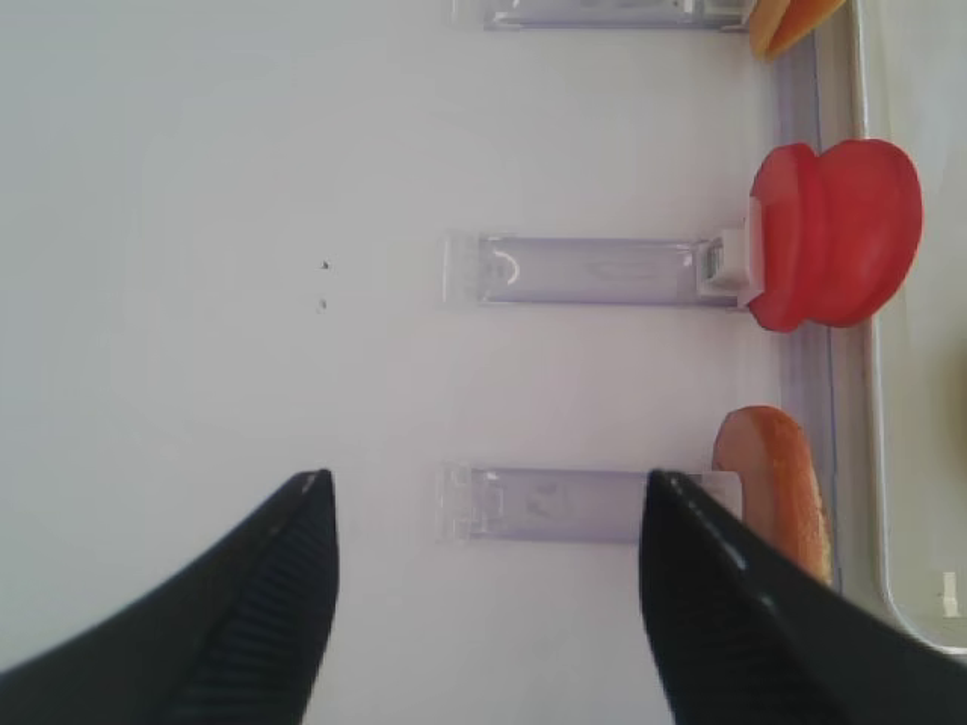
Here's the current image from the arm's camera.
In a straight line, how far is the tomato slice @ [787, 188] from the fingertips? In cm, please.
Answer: 23.2cm.
